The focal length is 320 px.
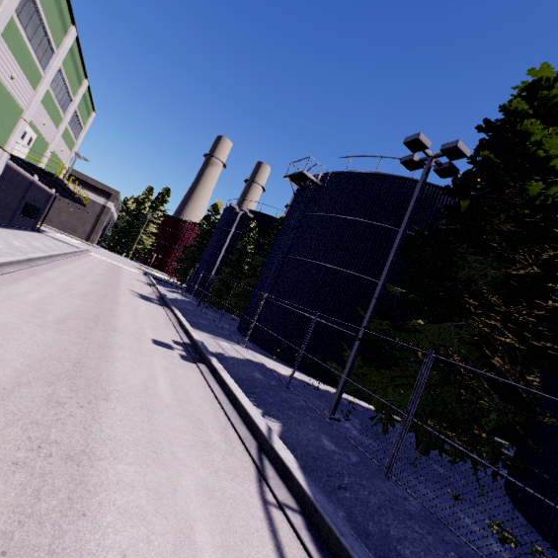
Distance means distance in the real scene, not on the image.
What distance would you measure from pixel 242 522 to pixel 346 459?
4.04 meters

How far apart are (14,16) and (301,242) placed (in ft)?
61.8

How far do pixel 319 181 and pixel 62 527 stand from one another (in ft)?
68.8

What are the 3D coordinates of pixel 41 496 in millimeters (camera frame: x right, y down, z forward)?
(-2453, 2248, 3324)

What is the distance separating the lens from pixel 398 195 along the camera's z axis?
17621 millimetres

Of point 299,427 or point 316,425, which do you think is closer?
point 299,427

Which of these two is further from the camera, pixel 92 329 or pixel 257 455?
pixel 92 329

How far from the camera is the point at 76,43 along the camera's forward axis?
23968 mm

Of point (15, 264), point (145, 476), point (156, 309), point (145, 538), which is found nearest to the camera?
point (145, 538)

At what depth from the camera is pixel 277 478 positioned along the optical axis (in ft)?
17.9

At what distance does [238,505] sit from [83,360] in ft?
15.6

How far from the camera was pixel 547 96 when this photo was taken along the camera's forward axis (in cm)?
1123

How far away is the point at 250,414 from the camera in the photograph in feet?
23.9

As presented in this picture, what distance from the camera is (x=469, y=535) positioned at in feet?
20.6

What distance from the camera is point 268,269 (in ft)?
74.6

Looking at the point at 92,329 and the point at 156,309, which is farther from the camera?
the point at 156,309

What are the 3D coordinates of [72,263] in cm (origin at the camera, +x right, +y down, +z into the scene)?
(-1457, -114, 2246)

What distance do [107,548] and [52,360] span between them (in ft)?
14.9

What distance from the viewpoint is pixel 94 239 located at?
5849 centimetres

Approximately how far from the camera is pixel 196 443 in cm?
561

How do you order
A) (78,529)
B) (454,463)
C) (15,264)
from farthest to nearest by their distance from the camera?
(15,264) > (454,463) > (78,529)

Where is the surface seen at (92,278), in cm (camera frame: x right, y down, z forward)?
(-1146, -8, 1954)

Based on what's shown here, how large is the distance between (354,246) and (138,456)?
603 inches
